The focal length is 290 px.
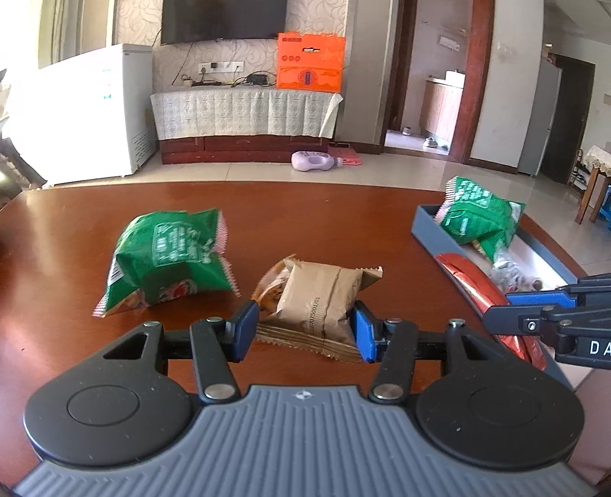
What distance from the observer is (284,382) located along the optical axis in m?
0.19

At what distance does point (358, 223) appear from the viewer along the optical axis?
0.40 m

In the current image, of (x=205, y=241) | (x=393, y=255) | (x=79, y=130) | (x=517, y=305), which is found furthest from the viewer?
(x=79, y=130)

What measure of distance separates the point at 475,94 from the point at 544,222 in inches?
55.07

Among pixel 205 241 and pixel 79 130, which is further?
pixel 79 130

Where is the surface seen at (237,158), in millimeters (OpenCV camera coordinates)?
(-463, -545, 1891)

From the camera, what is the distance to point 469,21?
261.0cm

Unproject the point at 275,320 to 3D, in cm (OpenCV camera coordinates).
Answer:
(-1.5, 4.2, 14.0)

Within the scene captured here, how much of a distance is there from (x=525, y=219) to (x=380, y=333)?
1.930ft

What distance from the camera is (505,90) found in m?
2.11

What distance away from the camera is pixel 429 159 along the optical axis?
247.0cm

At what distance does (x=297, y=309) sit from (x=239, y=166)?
182.7cm

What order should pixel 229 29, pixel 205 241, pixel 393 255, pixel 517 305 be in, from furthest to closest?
pixel 229 29, pixel 393 255, pixel 205 241, pixel 517 305

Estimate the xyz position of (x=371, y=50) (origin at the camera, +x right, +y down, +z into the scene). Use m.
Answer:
(0.526, -1.471, 1.852)

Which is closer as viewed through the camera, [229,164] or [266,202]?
[266,202]

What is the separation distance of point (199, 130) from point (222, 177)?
0.41m

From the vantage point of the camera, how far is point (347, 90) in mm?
2038

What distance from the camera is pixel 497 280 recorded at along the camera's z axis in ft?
0.86

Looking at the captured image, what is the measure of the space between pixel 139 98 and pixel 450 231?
2.02 metres

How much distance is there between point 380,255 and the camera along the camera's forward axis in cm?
33.8

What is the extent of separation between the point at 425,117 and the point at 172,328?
4008 millimetres

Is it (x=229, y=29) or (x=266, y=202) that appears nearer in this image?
(x=266, y=202)

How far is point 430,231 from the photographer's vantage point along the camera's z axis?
33.8 cm
